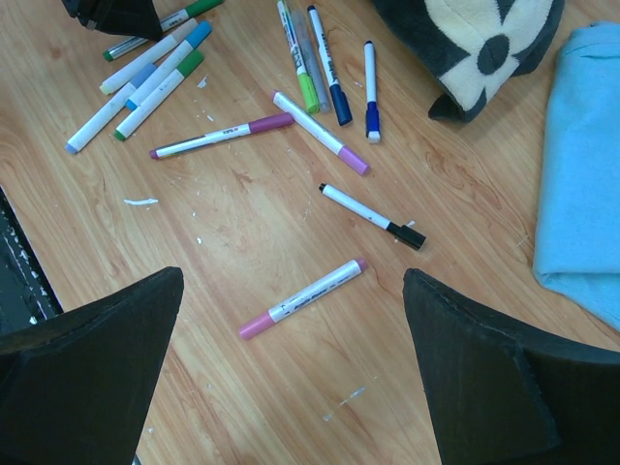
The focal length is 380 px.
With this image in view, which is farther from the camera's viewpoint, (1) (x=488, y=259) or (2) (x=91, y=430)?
(1) (x=488, y=259)

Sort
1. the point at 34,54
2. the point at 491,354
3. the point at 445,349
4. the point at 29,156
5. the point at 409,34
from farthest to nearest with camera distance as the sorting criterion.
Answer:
the point at 34,54 → the point at 29,156 → the point at 409,34 → the point at 445,349 → the point at 491,354

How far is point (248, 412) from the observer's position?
12.20 inches

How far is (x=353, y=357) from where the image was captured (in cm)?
31.5

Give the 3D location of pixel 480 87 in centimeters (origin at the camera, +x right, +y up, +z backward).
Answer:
(14.3, 11.7, -30.7)

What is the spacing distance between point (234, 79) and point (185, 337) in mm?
257

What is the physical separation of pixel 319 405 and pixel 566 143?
1.000 ft

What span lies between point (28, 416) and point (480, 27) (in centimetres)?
34.1

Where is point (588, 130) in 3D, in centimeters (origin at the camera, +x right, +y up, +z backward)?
(24.2, 8.6, -32.0)

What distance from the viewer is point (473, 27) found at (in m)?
0.284

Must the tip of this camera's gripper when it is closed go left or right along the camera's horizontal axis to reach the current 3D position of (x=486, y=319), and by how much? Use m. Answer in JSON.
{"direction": "right", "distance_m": 0.051}

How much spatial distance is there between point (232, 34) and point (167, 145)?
0.144 meters

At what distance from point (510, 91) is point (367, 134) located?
5.82 inches

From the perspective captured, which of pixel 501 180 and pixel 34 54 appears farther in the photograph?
pixel 34 54

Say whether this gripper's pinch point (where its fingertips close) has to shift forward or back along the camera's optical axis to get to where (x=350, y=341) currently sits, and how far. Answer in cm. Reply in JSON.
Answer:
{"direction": "forward", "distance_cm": 17.0}

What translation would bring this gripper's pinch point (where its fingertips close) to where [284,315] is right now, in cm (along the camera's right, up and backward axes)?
(-1.3, -5.3, -17.1)

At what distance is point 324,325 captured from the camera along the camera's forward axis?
0.323 meters

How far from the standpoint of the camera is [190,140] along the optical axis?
1.189 ft

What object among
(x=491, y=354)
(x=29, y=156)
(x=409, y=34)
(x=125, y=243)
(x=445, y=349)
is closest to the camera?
(x=491, y=354)

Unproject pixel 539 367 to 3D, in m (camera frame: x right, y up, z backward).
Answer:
(0.040, -0.024, -0.065)

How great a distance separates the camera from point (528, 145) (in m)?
0.350

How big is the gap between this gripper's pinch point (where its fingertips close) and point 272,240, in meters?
0.196

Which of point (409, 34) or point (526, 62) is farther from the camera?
point (526, 62)

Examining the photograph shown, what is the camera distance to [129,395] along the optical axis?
10.8 centimetres

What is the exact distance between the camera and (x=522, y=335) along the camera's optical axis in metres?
0.082

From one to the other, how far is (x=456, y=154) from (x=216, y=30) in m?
0.283

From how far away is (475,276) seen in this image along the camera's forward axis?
32.5 centimetres
